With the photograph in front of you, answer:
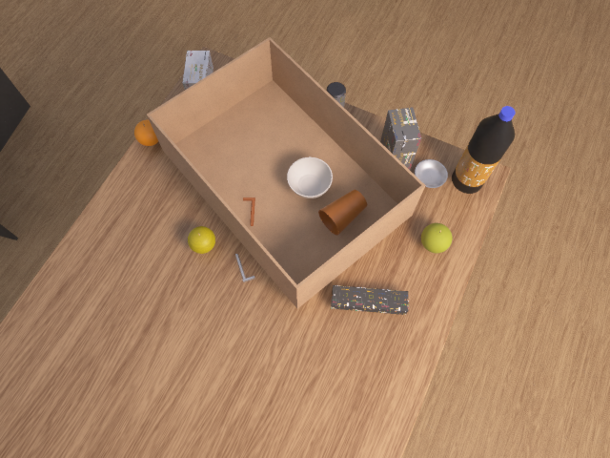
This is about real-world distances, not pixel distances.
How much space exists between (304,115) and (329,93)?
18.6 cm

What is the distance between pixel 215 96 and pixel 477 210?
30.92 inches

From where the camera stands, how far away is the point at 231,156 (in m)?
1.458

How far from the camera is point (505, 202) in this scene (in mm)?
2429

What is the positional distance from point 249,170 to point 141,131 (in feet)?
1.025

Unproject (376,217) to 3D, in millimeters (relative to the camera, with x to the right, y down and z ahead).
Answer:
(193, -32, 1386)

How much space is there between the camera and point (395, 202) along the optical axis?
1.403 m

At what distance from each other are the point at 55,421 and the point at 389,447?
0.761m

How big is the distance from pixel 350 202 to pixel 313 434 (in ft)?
1.844

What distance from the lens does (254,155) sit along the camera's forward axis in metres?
1.461

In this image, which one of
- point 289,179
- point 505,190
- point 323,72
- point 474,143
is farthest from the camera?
point 323,72

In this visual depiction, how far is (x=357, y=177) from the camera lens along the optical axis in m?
1.433

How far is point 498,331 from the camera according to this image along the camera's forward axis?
218.6 cm

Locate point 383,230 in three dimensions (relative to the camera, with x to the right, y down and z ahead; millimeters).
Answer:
(196, 4, 1288)

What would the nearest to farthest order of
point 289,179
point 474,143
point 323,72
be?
point 474,143 → point 289,179 → point 323,72

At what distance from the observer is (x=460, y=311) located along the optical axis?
2220mm

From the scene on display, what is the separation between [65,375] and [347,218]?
30.54 inches

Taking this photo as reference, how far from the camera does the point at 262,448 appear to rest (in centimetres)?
115.9

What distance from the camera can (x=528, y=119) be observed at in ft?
8.587

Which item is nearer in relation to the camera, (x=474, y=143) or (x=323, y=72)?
(x=474, y=143)

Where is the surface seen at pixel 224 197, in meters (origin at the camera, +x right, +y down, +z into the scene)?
(-0.219, -0.087, 1.408)

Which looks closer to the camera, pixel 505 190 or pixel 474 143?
pixel 474 143

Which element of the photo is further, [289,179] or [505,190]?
[505,190]
